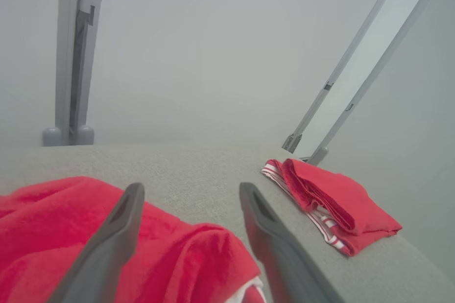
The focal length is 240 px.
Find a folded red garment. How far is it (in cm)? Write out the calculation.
Pixel: (338, 197)
Opposite edges: (289, 158), (372, 243)
Apparent span = √((372 - 289)² + (243 - 158)²) = 119 px
Physical span ≈ 16.7 cm
Depth = focal length · physical span / apparent span = 240 · 16.7 / 119 = 33.7 cm
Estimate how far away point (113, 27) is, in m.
0.485
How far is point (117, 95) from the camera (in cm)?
58.2
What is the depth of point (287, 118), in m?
1.023
